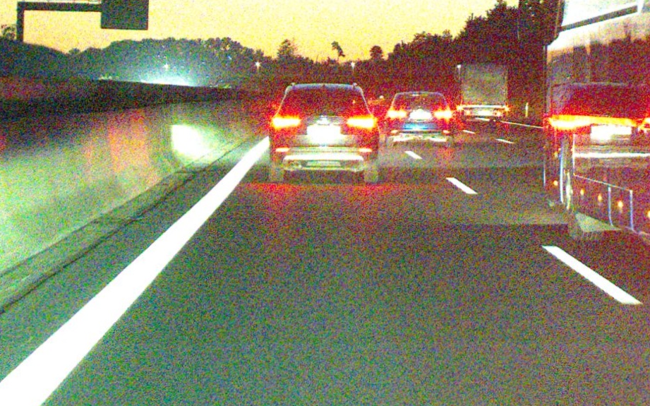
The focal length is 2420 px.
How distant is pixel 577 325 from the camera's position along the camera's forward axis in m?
15.3

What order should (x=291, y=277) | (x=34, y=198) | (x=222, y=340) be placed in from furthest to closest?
(x=34, y=198)
(x=291, y=277)
(x=222, y=340)

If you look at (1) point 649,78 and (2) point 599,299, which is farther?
(1) point 649,78

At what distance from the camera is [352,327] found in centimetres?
1492

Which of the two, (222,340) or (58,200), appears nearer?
(222,340)

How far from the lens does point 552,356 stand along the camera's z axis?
13.5m

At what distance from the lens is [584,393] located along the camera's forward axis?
12.0m

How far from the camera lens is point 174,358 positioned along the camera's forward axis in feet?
43.4

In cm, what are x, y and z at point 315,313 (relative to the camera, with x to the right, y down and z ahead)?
(-6, 73, 1605)

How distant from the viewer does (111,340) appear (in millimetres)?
14108

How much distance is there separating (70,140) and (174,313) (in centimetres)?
929

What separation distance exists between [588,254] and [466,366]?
863cm

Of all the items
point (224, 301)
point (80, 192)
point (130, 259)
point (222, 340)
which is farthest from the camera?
point (80, 192)

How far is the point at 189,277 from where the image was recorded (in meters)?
18.8

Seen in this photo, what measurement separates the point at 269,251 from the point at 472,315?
5.84 meters

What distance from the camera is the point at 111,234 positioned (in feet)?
79.9

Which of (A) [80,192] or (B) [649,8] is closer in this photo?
(B) [649,8]

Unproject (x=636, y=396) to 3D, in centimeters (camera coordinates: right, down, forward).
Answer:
(154, 95, 1194)

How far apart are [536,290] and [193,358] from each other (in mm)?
4998

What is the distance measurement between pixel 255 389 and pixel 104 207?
14398 millimetres

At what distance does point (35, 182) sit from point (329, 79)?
15.3 m

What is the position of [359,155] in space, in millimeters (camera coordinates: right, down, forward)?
(516, -704, 36401)

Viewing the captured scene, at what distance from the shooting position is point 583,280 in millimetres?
18768
